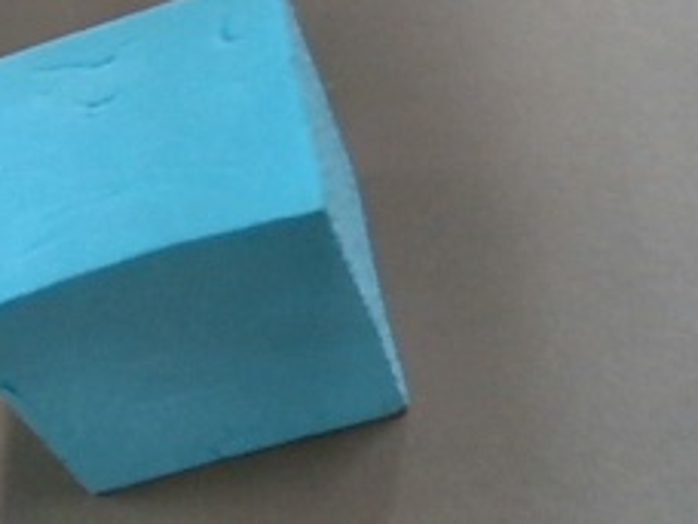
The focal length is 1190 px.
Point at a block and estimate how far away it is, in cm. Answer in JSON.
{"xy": [160, 286], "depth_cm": 18.1}
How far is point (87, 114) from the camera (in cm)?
20.2
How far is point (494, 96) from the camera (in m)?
0.255
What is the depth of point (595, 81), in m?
0.249
